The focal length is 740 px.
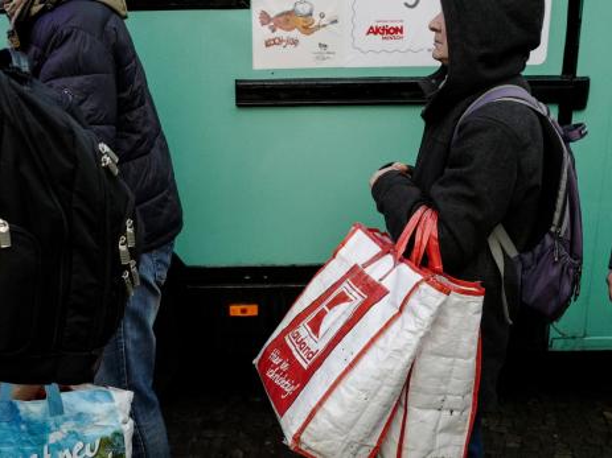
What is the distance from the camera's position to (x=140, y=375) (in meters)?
2.27

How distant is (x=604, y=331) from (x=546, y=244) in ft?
4.14

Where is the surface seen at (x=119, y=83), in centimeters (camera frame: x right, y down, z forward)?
(-52, -40, 210)

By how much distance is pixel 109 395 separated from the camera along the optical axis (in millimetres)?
1743

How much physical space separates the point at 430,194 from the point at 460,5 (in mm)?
457

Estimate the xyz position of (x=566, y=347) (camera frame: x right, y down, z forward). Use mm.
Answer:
(1039, 475, 2923)

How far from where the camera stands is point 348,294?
1854 mm

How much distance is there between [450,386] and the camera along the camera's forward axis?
1.78 m

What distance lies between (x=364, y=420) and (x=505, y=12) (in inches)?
40.5

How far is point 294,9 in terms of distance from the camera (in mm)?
2540

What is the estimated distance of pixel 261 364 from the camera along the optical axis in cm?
203

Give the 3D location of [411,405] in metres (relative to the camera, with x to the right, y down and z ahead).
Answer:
(0.26, 0.43, 1.81)

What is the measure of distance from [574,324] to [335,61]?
1.38 m

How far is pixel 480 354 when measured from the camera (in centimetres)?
181

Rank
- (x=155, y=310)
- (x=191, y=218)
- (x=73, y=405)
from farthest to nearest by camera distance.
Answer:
(x=191, y=218) → (x=155, y=310) → (x=73, y=405)

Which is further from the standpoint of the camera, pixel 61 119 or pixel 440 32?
pixel 440 32

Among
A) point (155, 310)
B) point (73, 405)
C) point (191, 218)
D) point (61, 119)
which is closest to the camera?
point (61, 119)

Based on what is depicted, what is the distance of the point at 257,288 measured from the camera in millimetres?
2862

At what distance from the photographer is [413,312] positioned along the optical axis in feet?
5.59

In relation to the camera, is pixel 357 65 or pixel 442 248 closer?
pixel 442 248

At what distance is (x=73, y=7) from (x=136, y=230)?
0.83 meters

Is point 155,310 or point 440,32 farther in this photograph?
point 155,310

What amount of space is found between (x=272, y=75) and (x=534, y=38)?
42.0 inches
